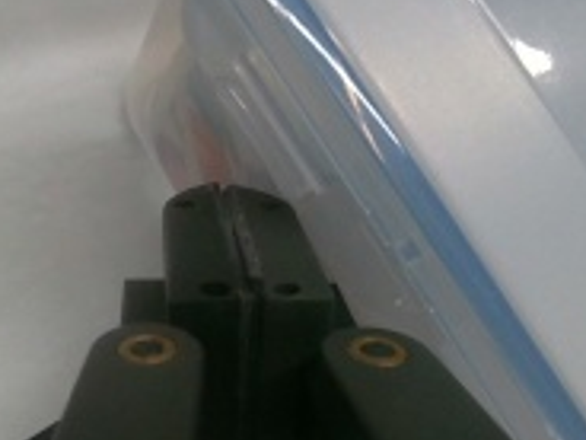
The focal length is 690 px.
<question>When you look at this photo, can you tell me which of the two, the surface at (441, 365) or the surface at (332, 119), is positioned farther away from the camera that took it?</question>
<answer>surface at (332, 119)</answer>
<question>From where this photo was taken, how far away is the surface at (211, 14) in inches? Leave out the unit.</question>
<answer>4.1</answer>
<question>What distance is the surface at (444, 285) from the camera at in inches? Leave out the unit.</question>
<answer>4.0</answer>
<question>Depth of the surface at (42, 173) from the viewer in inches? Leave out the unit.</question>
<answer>5.2</answer>
